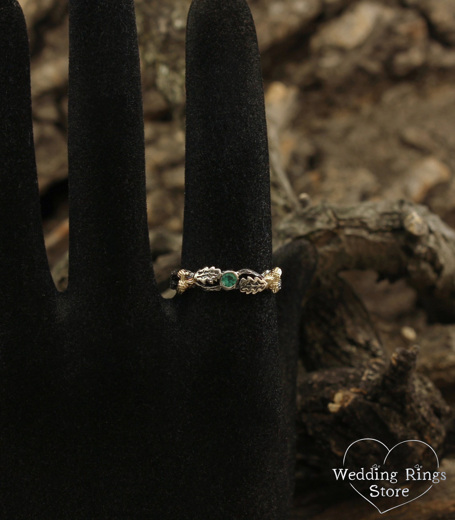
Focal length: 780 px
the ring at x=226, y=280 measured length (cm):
2.1
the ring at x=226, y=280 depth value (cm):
15.0
